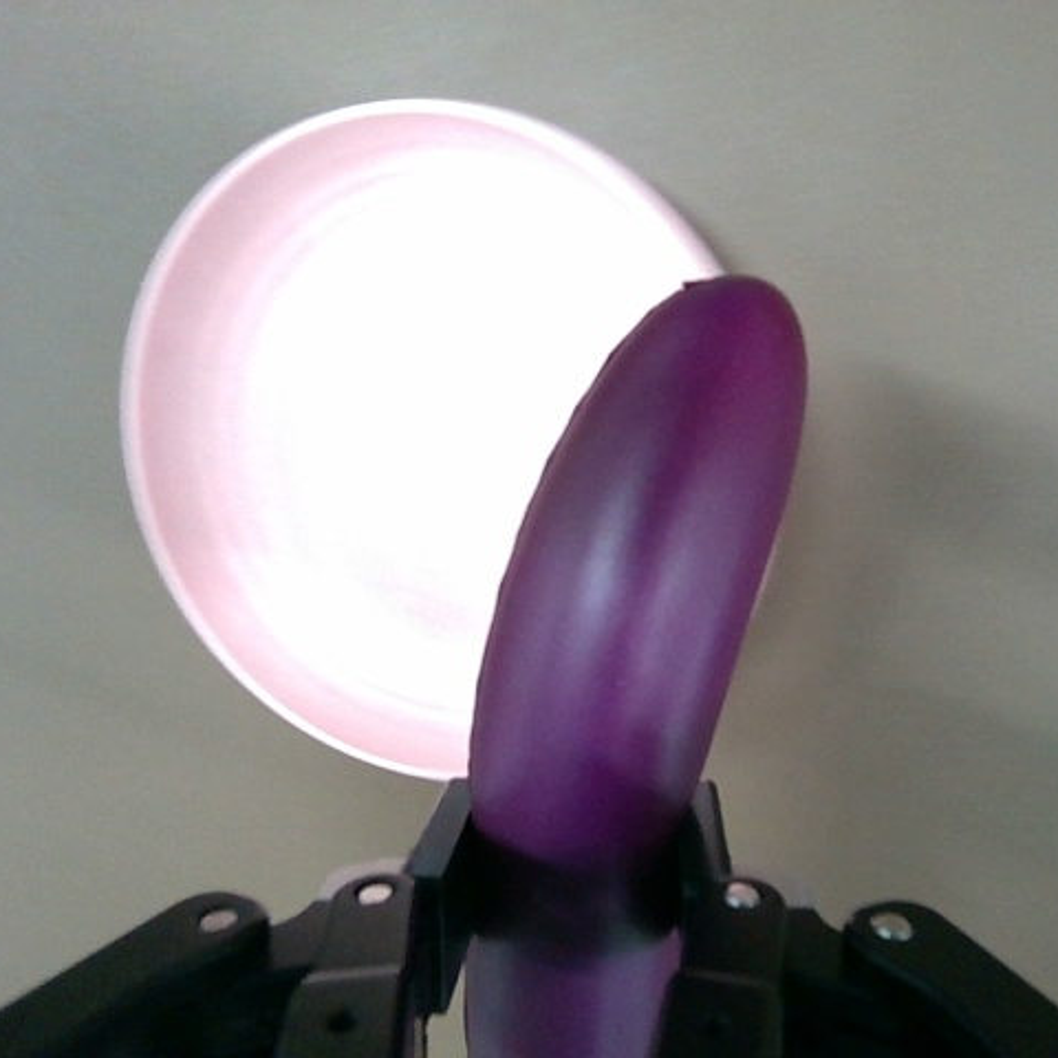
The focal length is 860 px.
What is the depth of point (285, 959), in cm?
11.0
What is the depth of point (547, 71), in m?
0.238
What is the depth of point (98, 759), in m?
0.336
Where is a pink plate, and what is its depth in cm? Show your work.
Position in the image: (378, 318)
Opposite edges: (232, 668), (511, 116)
Apparent span = √((511 - 232)² + (668 - 116)²) = 619 px
Actual span ≈ 19.1 cm
Depth = focal length × actual span / apparent span = 860 × 19.1 / 619 = 26.5 cm
